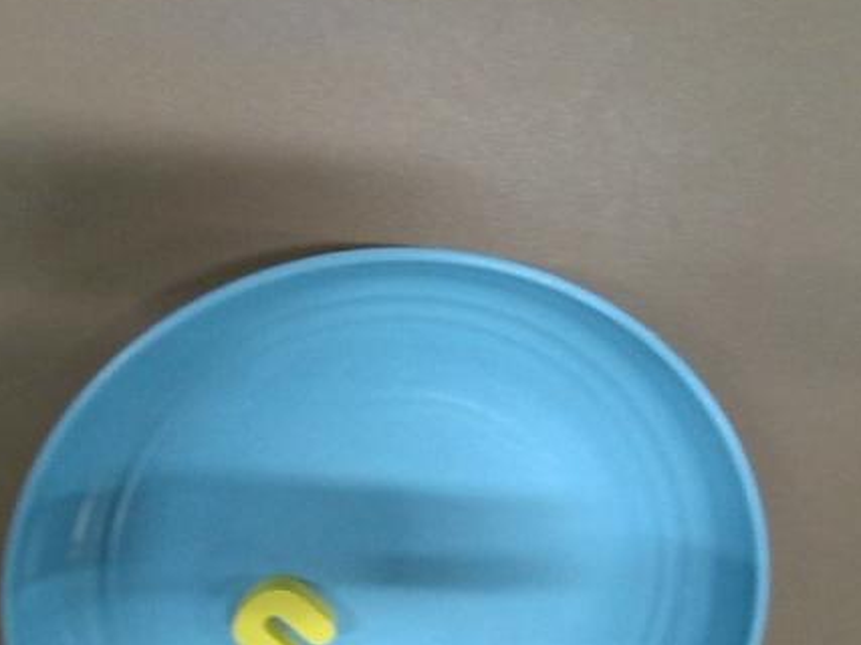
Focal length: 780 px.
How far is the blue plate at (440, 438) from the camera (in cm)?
19.6
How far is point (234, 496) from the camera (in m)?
0.207
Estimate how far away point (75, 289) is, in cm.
19.4
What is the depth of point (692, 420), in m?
0.200
